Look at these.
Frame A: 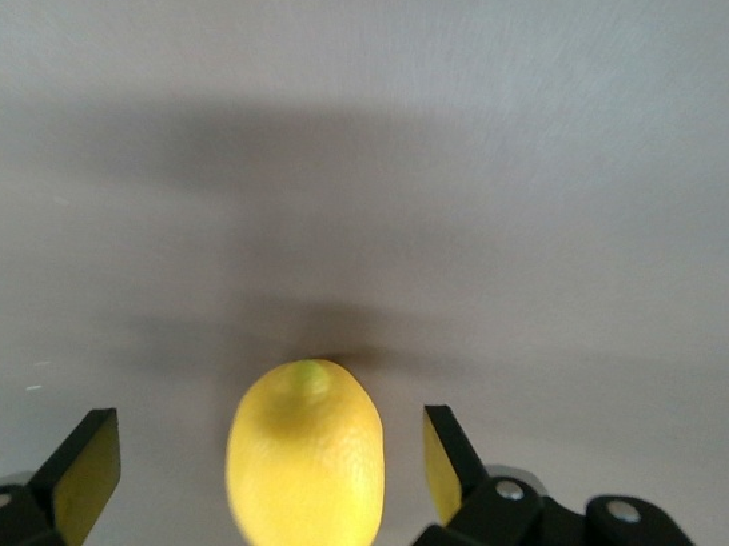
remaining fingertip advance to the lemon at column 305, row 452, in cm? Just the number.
1.4
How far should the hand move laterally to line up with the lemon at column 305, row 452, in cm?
right 1.1
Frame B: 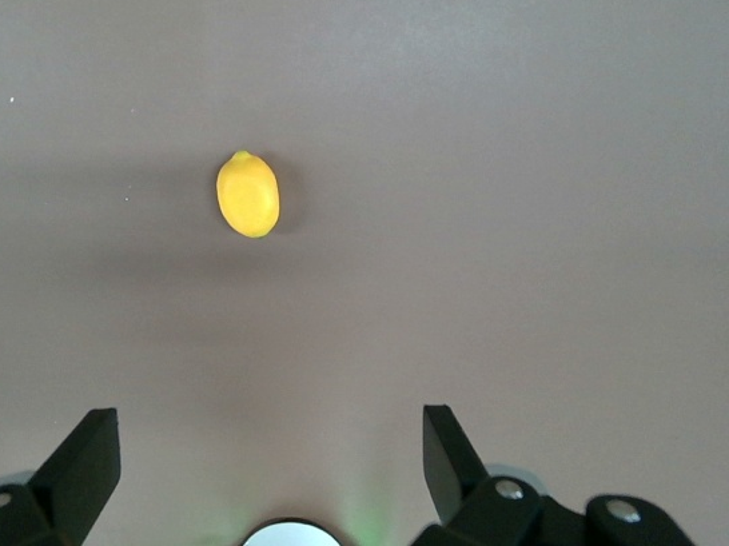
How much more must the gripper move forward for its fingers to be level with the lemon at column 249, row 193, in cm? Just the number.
35.6
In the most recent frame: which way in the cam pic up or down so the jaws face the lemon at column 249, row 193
up
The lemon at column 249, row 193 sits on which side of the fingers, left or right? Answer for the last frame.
left
